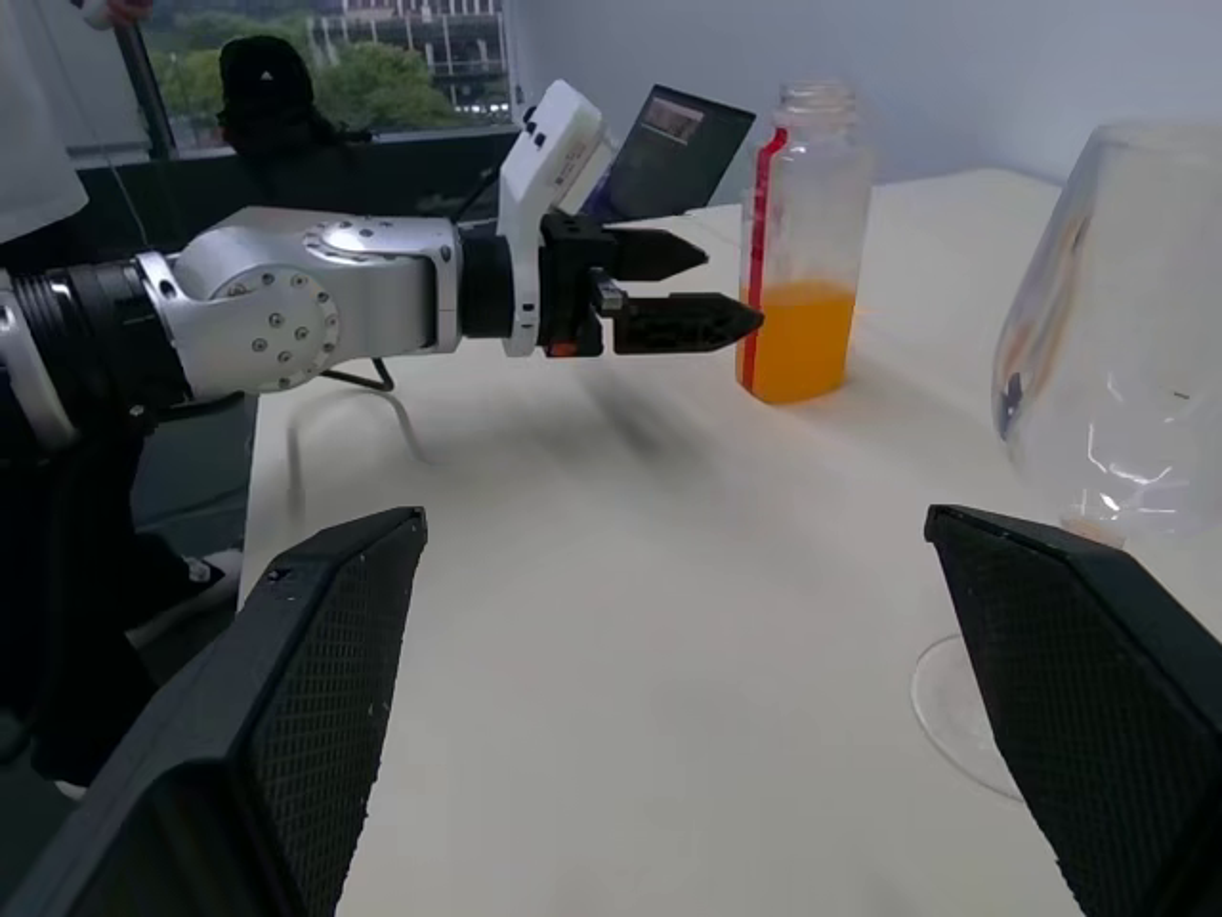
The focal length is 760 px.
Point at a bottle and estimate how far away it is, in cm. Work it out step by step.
Location: (806, 237)
Opposite edges: (779, 403), (825, 83)
Size in the image = sqrt((825 - 779)**2 + (403 - 83)**2) = 323 px
Actual size ~ 16.8 cm
Depth = focal length * actual size / size in the image = 760 * 16.8 / 323 = 39.5 cm
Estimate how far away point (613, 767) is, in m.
0.243
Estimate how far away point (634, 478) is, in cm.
38.0
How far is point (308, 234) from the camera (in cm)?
32.8
